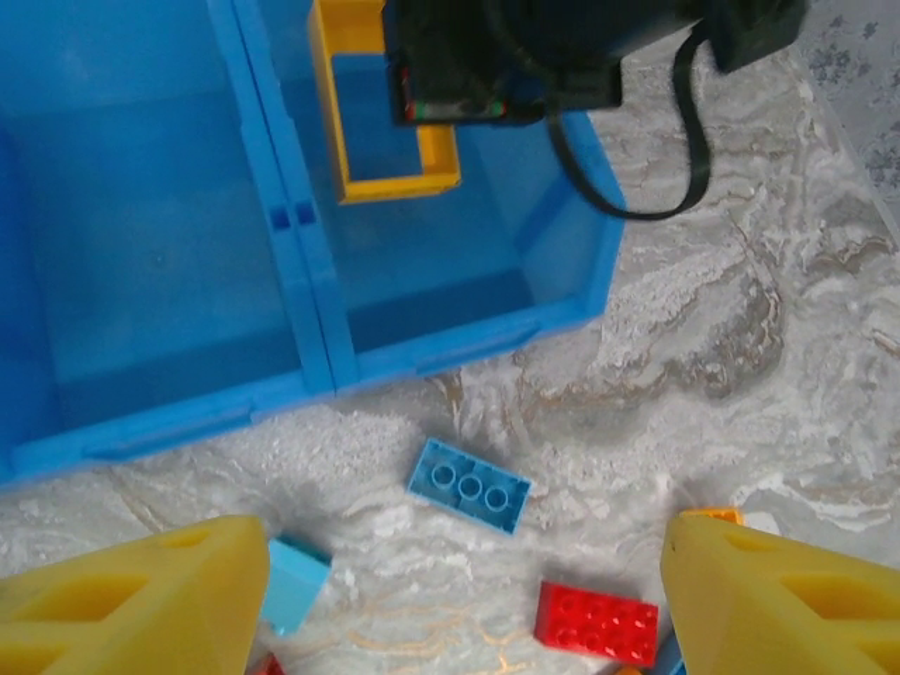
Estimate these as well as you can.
Does a band rising from the image's bottom edge touch the red brick at column 596, row 620 before it touches the light blue brick at column 470, row 485?
yes

Someone facing the camera is told to glance toward the red brick at column 596, row 620. With 12 o'clock straight ahead, should they glance nearer 3 o'clock or 9 o'clock?
9 o'clock

